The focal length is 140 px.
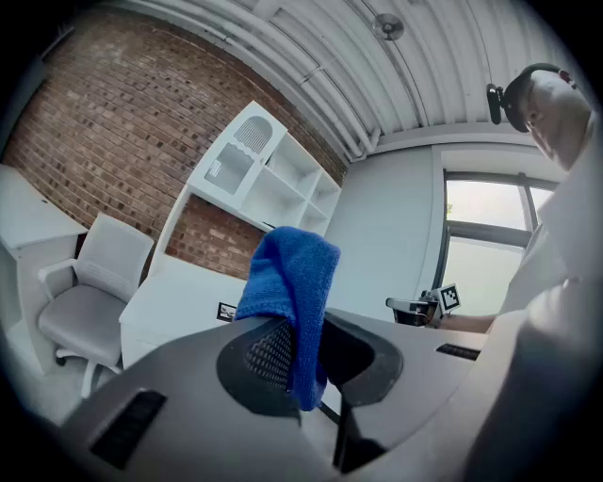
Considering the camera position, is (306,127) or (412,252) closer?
(412,252)

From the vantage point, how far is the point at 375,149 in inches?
58.60

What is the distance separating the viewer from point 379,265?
3.606 feet

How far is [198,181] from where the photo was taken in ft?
1.89

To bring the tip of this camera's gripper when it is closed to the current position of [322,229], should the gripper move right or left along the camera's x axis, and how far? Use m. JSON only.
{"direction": "right", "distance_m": 0.172}

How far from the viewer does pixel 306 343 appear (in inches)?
3.23

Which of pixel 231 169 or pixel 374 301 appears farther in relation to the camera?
pixel 374 301

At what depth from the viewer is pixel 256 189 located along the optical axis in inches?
39.74

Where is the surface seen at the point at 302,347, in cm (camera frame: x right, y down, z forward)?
(0.1, 7.3, 8.2)

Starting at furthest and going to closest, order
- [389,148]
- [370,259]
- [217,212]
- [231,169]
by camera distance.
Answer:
[389,148], [370,259], [217,212], [231,169]

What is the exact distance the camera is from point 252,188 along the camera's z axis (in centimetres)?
98.8

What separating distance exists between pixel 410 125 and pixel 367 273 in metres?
1.79

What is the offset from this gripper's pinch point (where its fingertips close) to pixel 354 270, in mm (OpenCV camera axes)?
(467, 220, 1112)

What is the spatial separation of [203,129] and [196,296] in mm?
1125

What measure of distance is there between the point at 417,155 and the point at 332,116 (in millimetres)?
1028

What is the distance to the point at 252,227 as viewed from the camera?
3.692 feet

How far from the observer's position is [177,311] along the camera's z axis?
0.41 meters

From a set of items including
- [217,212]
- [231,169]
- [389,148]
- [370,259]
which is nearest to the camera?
[231,169]

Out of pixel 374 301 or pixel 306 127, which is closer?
pixel 374 301

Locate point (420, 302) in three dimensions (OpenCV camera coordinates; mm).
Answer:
(286, 151, 268)

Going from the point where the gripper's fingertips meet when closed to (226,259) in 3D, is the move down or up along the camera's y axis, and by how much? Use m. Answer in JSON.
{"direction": "down", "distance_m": 0.093}

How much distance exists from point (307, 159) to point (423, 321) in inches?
46.78

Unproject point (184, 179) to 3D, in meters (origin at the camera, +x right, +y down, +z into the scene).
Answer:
(-0.794, -0.413, 0.754)

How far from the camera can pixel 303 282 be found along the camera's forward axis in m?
0.09

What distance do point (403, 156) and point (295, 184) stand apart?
1320 millimetres

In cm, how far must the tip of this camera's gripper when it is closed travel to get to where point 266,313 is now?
4.3

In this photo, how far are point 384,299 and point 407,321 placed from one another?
0.79 m
